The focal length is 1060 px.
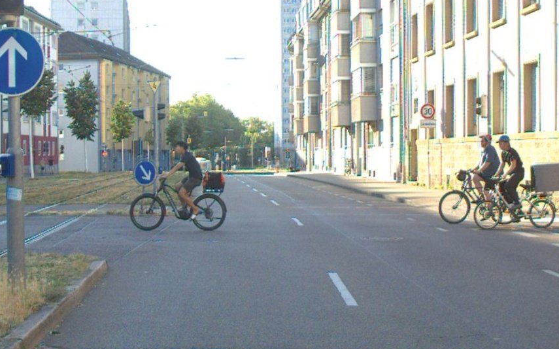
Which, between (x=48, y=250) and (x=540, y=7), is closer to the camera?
(x=48, y=250)

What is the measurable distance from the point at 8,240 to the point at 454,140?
24.1 metres

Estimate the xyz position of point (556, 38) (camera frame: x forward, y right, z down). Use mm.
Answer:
(28440, 7357, -3439)

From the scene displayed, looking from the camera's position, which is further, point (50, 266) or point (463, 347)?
point (50, 266)

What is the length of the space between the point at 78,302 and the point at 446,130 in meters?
31.6

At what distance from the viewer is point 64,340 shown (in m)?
8.56

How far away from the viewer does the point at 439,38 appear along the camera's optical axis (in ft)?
137

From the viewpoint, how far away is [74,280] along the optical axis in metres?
11.5

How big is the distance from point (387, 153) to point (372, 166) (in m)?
4.50

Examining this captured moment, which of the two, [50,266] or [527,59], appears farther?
[527,59]

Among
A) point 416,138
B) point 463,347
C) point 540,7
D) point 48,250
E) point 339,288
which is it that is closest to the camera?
point 463,347

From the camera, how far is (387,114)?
2086 inches

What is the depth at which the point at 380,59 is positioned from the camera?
181ft

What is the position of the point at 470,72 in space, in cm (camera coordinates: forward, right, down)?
(3739, 668, -340)

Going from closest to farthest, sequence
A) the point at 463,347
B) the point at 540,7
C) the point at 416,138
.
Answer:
1. the point at 463,347
2. the point at 540,7
3. the point at 416,138

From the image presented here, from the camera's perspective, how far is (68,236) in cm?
1861

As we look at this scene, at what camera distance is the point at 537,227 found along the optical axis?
73.3ft

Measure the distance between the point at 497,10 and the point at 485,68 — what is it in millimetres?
1888

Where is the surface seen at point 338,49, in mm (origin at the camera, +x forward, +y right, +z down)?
(65866, 3638, -7383)

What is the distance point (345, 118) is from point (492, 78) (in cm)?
3126

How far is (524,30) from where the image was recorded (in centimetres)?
3130

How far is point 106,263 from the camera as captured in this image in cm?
1347

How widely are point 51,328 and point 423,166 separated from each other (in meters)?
36.5
